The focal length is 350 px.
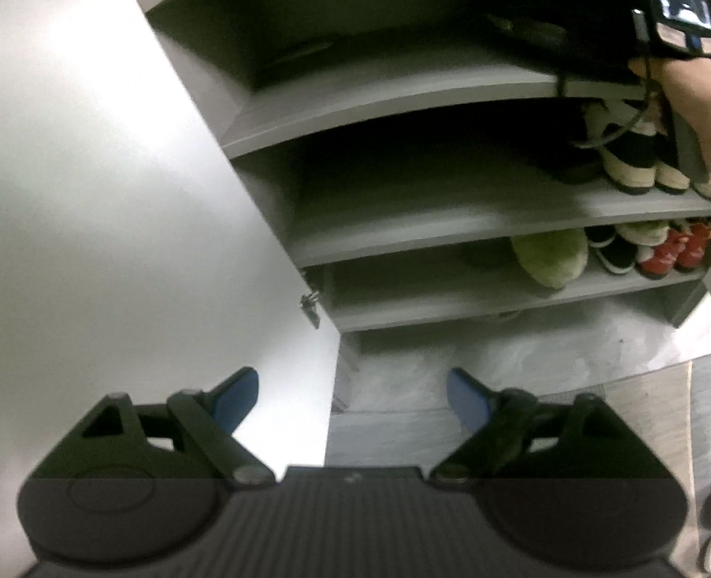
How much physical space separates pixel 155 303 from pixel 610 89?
0.406 metres

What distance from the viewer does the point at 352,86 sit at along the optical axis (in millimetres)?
281

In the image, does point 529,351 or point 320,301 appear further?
point 529,351

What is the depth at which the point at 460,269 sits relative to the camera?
544mm

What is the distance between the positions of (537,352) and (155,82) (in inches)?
28.44

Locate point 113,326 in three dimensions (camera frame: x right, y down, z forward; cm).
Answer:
(-15.2, 2.3, 17.7)

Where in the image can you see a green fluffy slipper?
[551, 259]

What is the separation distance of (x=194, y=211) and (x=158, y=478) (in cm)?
25.2

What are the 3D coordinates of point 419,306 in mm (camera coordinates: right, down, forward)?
(100, 27, 531)

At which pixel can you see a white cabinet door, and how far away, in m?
(104, 194), 0.173 m

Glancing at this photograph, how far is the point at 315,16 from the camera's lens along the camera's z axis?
1.315 ft

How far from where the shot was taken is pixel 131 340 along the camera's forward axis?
0.622ft

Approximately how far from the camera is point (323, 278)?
19.69 inches

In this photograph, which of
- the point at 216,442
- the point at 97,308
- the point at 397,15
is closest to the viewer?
the point at 216,442

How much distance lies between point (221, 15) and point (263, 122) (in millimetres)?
180

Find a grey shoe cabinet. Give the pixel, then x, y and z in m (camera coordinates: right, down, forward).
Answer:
[405, 106], at (0.040, -0.148, 0.250)

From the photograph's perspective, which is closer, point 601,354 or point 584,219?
point 584,219

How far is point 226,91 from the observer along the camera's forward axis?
30.7cm

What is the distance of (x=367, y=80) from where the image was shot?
0.280 m

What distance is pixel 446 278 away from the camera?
542mm
